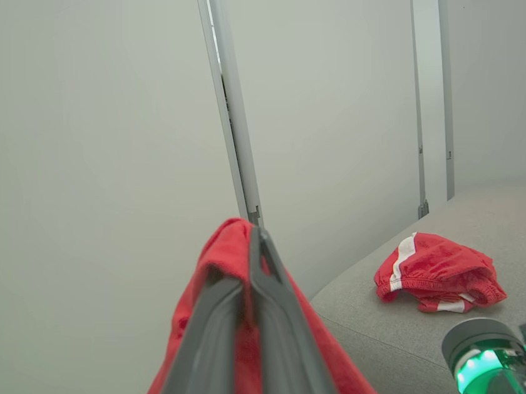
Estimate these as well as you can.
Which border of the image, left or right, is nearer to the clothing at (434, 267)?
Right
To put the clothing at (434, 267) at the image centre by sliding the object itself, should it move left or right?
Left
